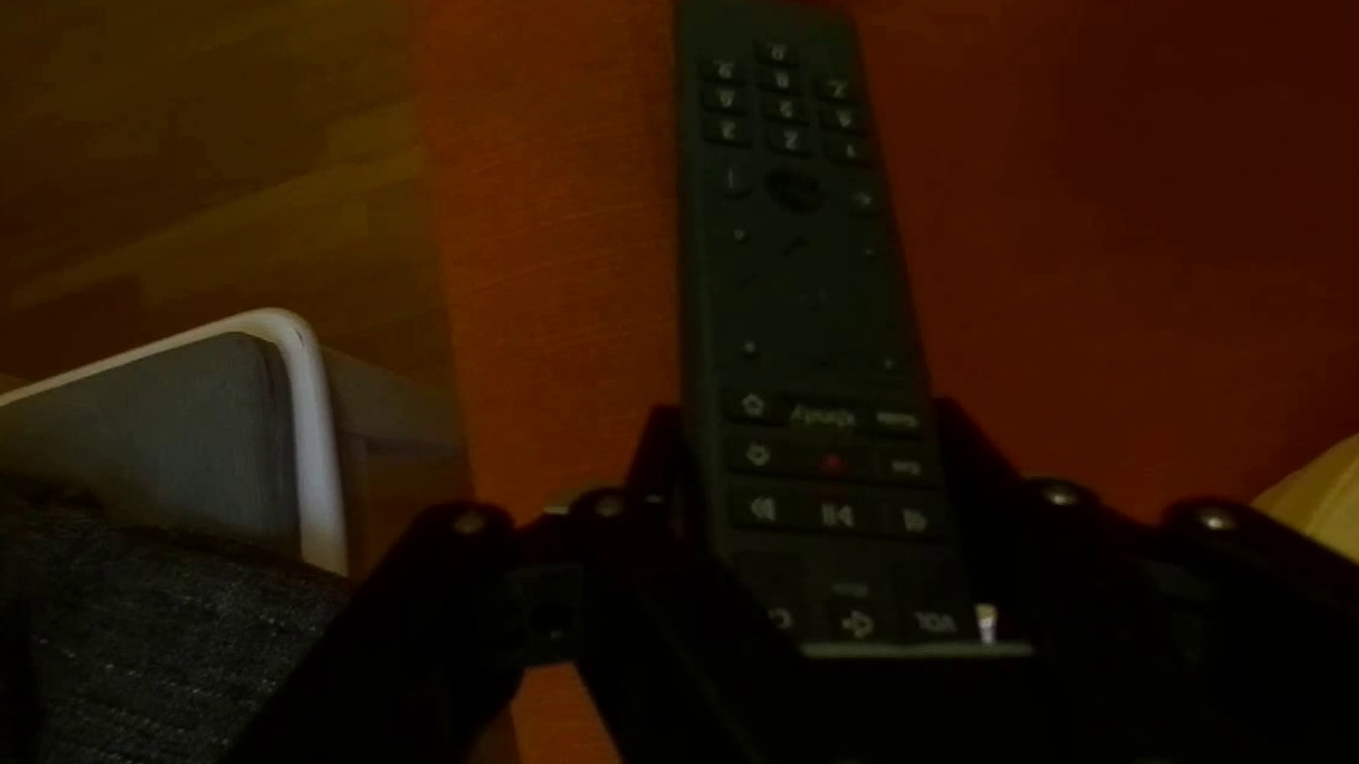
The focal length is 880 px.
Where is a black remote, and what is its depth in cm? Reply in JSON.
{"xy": [810, 420], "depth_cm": 14.8}
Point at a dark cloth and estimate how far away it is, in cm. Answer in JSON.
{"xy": [86, 638], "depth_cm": 40.2}
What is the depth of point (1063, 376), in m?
0.383
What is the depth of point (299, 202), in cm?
113.2
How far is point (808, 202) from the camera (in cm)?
17.5
